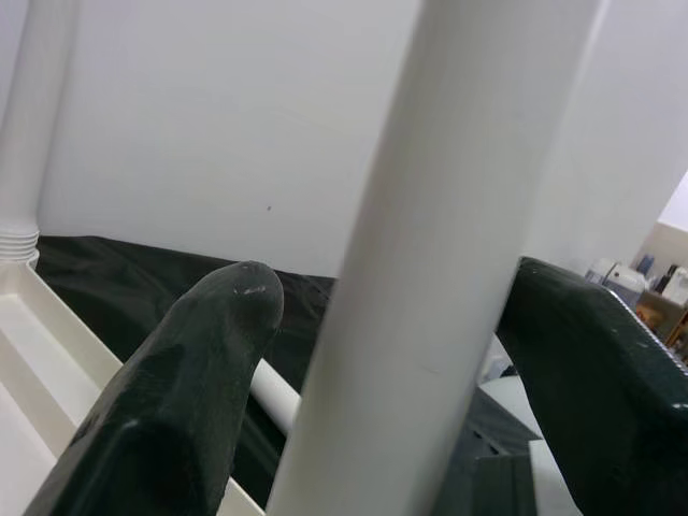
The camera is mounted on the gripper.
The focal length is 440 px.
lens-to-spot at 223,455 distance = 7.8 cm
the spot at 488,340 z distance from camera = 8.0 cm
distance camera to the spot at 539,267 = 8.5 cm
